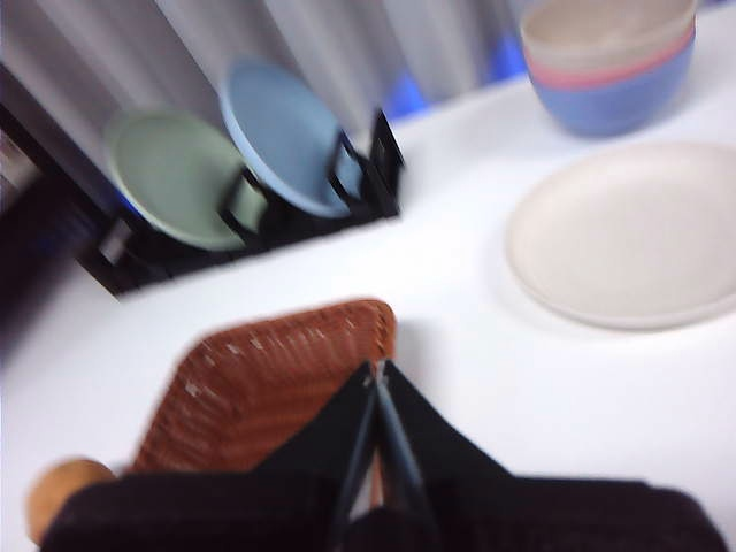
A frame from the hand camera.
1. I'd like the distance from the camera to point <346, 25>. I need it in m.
0.660 metres
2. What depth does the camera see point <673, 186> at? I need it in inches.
17.0 inches
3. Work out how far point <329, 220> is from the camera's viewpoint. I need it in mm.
579 millimetres
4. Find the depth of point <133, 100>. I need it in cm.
73.2 centimetres
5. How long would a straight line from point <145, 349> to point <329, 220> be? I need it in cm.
25.0 centimetres
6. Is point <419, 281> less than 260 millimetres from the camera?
no
